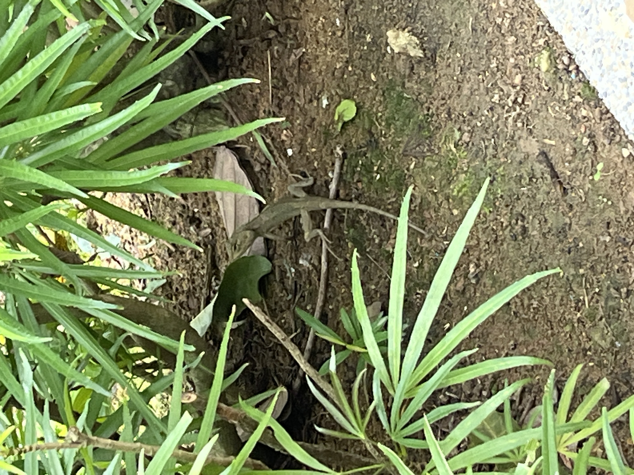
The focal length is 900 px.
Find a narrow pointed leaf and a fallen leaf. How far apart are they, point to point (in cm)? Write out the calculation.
Narrow pointed leaf: at (438, 292), depth ≈ 43.1 cm
Fallen leaf: at (235, 201), depth ≈ 59.8 cm
Gap in the image plane ≈ 12.3 cm
Depth gap = 59.8 − 43.1 = 16.7 cm
Straight-line distance = √(gap in the image plane² + depth gap²) = √(12.3² + 16.7²) = 20.7 cm
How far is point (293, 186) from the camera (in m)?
0.575
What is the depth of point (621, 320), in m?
0.497
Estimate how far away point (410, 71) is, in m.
0.550
